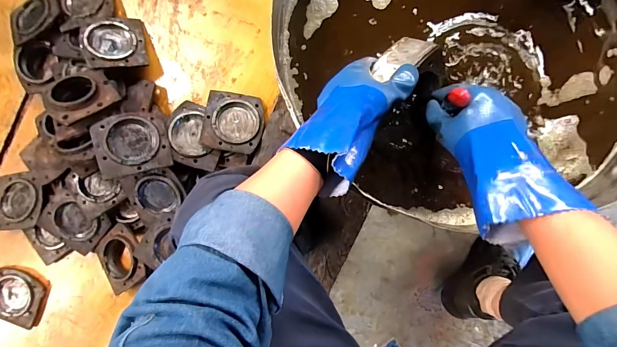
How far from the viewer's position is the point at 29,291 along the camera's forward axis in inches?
36.99

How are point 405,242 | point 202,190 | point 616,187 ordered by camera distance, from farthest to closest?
point 405,242 → point 616,187 → point 202,190

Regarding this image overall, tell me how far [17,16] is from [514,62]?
1.227 meters

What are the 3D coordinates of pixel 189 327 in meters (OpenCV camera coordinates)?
(-0.078, 0.101, 0.212)

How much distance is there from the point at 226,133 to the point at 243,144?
0.050 m

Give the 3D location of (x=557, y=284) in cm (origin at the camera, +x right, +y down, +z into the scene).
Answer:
(22.1, 9.9, 28.5)

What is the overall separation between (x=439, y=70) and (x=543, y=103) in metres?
0.161

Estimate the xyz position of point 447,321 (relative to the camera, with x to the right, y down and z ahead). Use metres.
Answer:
(0.328, 0.350, 0.760)

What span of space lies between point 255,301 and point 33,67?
3.407 feet

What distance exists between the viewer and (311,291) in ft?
1.316

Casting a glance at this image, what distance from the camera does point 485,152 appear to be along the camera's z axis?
13.22 inches

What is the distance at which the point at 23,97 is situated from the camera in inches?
36.52

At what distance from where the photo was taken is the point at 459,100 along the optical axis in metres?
0.353

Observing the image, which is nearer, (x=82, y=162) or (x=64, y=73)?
(x=82, y=162)

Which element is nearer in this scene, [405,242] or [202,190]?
[202,190]

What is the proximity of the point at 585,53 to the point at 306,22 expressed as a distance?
42.0cm

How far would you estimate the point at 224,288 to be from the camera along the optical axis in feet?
0.851

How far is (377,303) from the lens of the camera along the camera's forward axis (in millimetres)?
764

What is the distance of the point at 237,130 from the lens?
2.599 feet

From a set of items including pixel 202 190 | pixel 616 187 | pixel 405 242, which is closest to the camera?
pixel 202 190

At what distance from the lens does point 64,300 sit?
0.975 meters

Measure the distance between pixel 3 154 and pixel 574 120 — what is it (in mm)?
1357

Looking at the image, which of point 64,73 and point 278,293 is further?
point 64,73
